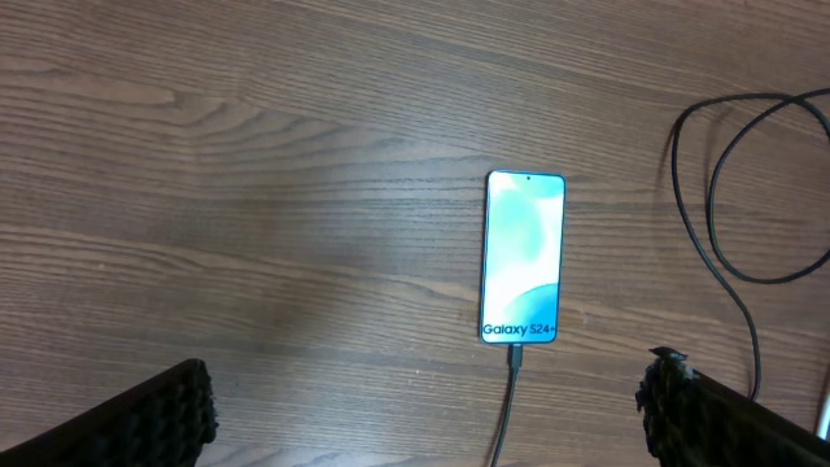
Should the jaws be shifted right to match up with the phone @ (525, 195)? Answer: Yep.
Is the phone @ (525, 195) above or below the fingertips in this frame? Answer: Above.
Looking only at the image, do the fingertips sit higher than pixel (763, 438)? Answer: Yep.
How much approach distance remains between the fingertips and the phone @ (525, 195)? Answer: About 0.288 metres.
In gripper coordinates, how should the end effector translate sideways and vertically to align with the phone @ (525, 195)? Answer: Right by 0.099 metres, down by 0.064 metres.
